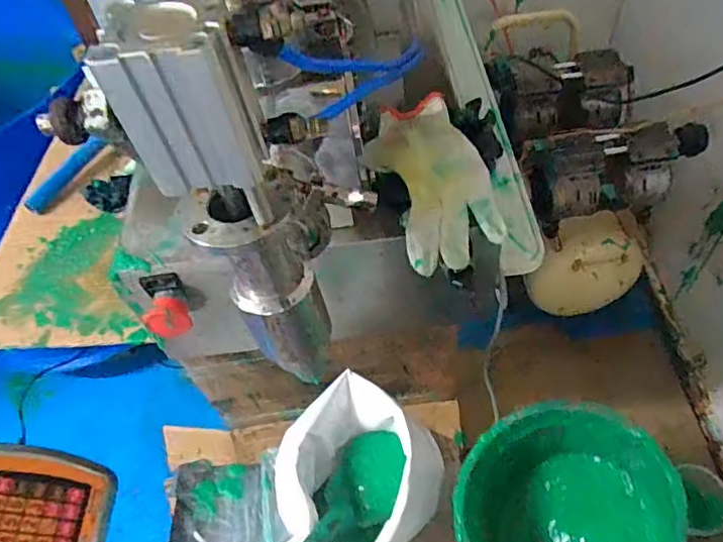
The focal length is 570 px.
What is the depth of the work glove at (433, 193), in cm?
49.7
